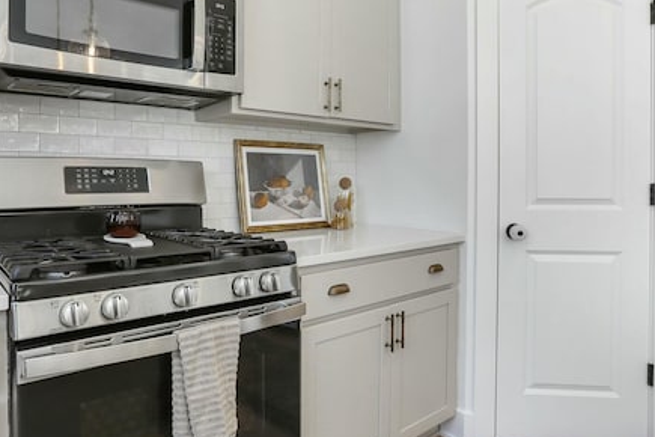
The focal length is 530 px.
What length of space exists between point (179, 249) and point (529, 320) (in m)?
1.63

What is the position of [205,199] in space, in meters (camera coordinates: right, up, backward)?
(-0.49, 0.08, -2.07)

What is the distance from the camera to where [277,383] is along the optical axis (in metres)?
1.61

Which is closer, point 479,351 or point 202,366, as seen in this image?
point 202,366

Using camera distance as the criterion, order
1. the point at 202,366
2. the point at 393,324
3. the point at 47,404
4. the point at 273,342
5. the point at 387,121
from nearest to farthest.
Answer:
the point at 47,404, the point at 202,366, the point at 273,342, the point at 393,324, the point at 387,121

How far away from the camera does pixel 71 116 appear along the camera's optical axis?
1.77 m

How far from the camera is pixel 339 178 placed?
2741mm

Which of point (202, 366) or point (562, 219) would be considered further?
point (562, 219)

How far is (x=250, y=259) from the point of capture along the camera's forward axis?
4.95 feet

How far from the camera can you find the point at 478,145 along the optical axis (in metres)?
2.33

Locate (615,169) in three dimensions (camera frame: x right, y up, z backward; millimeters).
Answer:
(1199, 212, -2307)

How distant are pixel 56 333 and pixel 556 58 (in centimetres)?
217

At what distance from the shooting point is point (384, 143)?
2.68m

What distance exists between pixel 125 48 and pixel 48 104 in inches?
15.3

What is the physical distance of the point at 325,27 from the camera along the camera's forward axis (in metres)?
2.21

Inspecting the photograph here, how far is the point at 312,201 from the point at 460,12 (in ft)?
3.56

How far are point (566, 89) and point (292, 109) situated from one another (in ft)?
3.87

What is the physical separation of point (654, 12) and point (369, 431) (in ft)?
6.67

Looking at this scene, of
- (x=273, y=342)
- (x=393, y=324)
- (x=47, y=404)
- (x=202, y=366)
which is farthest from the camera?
(x=393, y=324)

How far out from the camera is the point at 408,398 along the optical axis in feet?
7.15

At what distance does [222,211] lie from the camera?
2.23 metres

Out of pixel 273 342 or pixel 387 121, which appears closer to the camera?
pixel 273 342

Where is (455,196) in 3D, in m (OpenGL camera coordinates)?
(0.56, 0.10, -2.40)
